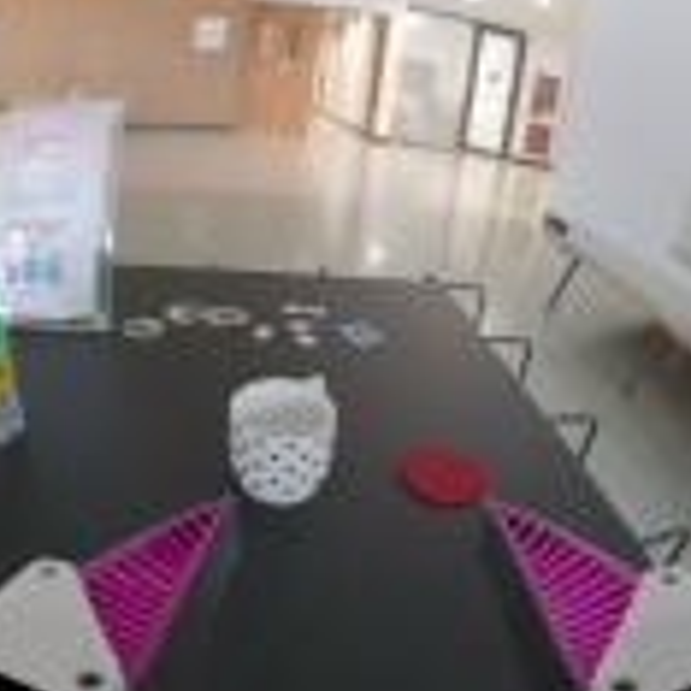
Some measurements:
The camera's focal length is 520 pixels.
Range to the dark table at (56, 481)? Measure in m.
0.41
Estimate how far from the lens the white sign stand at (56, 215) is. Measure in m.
0.63
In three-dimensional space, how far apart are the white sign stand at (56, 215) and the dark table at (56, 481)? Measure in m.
0.40
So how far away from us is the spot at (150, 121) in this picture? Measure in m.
6.63
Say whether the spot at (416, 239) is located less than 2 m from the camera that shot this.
nope
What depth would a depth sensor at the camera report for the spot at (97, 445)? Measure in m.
0.46
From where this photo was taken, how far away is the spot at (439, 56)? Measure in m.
6.78
